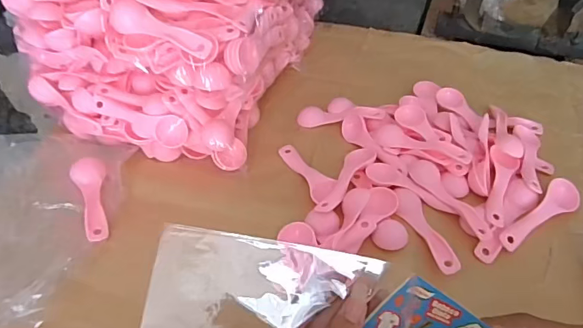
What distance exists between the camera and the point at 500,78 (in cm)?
61.1

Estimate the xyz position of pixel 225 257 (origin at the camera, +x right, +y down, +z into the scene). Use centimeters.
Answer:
(-4.1, 6.0, 28.6)

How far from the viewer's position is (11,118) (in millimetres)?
1077

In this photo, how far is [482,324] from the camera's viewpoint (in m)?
0.26

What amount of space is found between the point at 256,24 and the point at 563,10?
1.617 feet

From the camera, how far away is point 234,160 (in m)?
0.51

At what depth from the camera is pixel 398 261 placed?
0.42 meters

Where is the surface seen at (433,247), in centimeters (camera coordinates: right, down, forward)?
(13.8, 8.0, 41.3)

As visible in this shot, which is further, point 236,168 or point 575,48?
point 575,48

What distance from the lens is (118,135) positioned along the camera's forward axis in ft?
1.75

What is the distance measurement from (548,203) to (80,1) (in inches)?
21.30

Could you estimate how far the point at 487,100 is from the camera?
58.1cm

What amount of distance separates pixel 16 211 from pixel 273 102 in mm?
308

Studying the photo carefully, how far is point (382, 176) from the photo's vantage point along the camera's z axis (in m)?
0.47

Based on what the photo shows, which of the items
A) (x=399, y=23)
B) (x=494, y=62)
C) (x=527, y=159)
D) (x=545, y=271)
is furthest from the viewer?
(x=399, y=23)

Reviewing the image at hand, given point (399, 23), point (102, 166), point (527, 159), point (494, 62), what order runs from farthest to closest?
point (399, 23) > point (494, 62) > point (102, 166) > point (527, 159)

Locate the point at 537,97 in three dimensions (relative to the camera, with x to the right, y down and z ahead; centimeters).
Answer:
(33.9, -9.2, 57.7)

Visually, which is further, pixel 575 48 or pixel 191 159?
pixel 575 48

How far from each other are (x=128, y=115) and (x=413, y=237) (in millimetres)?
342

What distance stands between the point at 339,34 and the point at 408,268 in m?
0.42

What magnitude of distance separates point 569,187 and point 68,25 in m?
0.55

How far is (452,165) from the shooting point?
46.7 centimetres

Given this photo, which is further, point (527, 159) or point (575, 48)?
point (575, 48)
